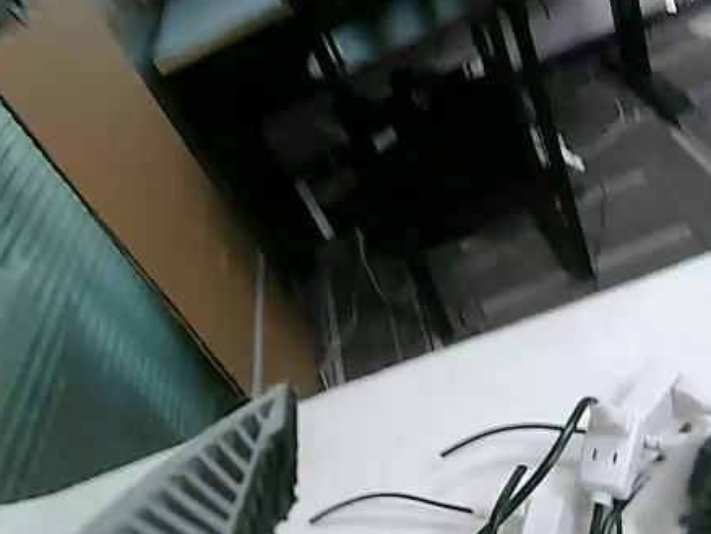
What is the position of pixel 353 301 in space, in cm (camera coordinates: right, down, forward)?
(-0.6, 8.7, 185.6)

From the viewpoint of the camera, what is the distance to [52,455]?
80.9 centimetres

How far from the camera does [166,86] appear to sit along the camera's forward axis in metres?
1.624

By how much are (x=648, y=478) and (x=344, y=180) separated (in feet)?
5.129

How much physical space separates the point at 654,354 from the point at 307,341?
1.350m

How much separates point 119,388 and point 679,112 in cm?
158.8

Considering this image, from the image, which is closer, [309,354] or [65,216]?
[65,216]

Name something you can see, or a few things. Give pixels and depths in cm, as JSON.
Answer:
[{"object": "white table", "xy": [390, 411], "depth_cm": 56.8}]

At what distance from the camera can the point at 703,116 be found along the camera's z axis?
6.141 feet

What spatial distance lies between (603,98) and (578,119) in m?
0.103

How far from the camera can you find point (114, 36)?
1.470 meters

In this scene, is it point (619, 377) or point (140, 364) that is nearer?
point (619, 377)

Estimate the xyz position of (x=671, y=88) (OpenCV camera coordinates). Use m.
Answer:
(0.851, -0.481, 2.008)

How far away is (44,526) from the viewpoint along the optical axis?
2.045 ft

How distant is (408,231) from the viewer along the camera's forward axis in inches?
64.59

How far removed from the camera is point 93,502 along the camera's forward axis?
623mm

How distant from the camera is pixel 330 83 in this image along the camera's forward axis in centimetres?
130.9

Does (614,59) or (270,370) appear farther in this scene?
(614,59)
